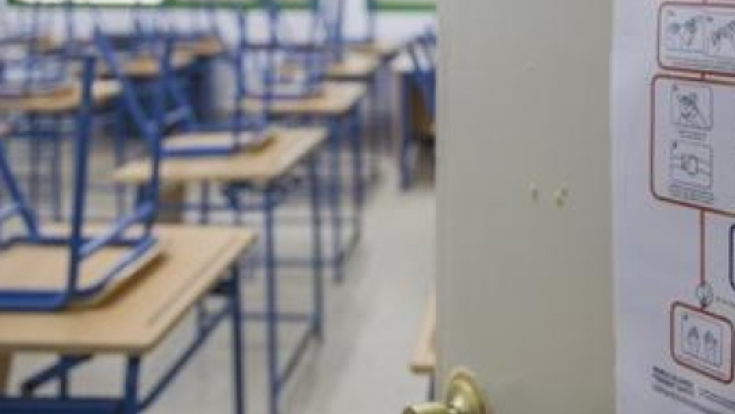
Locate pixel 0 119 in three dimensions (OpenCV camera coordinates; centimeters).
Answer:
(-143, -34, 467)

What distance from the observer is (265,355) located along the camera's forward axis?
388cm

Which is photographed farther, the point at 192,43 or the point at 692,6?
the point at 192,43

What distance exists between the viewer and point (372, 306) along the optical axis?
14.4ft

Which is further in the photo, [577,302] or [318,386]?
[318,386]

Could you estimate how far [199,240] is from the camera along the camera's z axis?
7.58ft

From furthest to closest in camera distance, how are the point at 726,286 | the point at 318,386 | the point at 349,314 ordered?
the point at 349,314 > the point at 318,386 > the point at 726,286

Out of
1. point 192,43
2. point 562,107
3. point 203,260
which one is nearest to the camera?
point 562,107

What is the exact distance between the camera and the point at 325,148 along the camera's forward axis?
22.0 feet

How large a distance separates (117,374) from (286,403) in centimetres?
59

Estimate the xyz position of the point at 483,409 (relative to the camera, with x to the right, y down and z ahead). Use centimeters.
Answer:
(9, 16, 94)

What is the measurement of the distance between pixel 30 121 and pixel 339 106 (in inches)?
69.5

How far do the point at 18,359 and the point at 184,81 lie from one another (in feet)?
11.2

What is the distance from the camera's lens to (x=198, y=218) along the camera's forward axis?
4714 millimetres

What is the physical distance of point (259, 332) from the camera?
4.11 metres

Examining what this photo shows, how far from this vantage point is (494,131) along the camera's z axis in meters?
0.89

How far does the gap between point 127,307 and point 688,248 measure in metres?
1.29

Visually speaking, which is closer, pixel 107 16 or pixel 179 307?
pixel 179 307

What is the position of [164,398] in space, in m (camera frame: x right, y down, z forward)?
(-0.59, 0.56, 3.48)

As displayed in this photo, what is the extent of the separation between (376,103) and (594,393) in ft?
24.5

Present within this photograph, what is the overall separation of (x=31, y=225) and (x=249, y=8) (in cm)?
664

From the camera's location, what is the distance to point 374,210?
6.08 m

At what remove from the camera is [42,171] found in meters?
6.89
